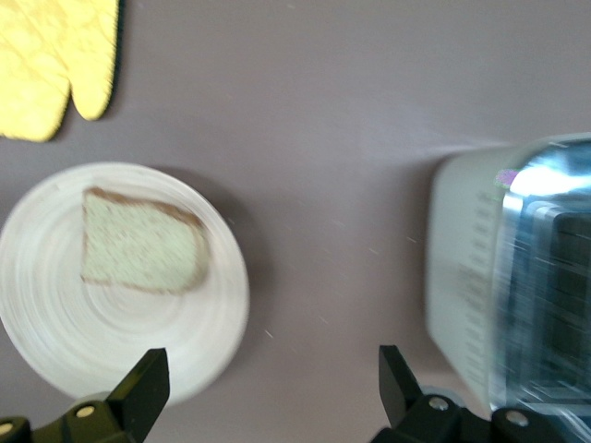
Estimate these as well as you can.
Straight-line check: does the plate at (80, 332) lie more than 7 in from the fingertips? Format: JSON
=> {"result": true}
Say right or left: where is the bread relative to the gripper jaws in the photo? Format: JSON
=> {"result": "left"}
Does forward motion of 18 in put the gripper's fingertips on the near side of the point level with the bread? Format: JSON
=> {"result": false}
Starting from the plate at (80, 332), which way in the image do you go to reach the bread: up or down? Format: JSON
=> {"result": "up"}
